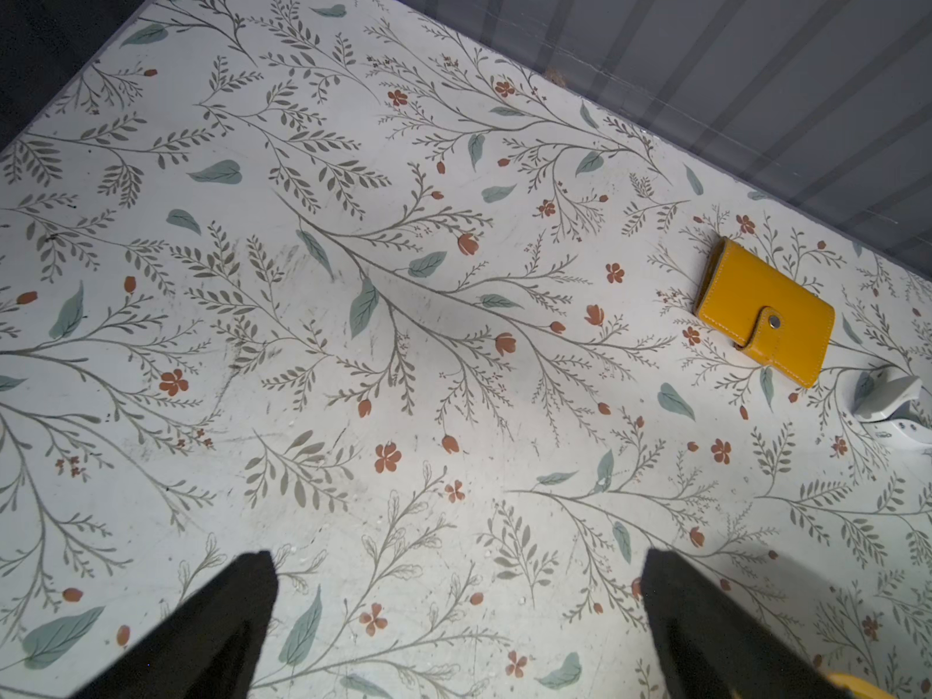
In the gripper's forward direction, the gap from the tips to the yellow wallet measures 21.2 cm.
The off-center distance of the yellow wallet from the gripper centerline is 24.7 cm right.
